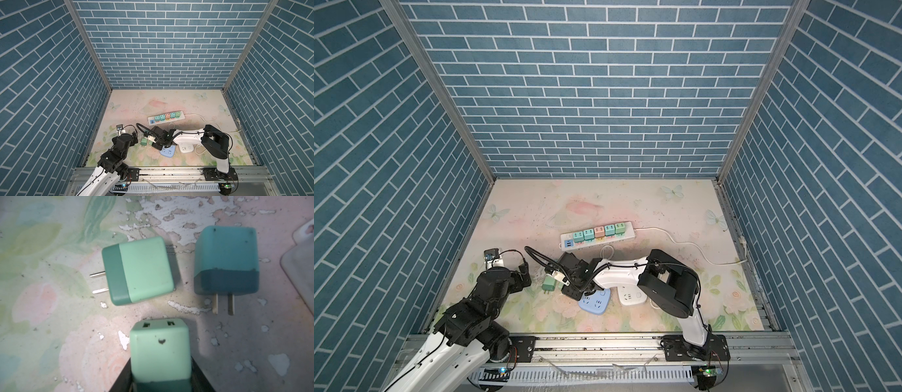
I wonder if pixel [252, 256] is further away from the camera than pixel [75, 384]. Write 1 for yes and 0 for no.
0
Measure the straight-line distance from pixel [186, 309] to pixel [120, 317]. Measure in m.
0.061
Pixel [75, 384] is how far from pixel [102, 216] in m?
0.148
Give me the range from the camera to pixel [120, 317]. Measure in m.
0.102
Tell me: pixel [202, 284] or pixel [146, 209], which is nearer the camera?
pixel [202, 284]
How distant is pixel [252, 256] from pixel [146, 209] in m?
0.099
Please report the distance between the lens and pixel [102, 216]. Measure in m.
0.106
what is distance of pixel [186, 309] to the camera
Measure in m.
0.103
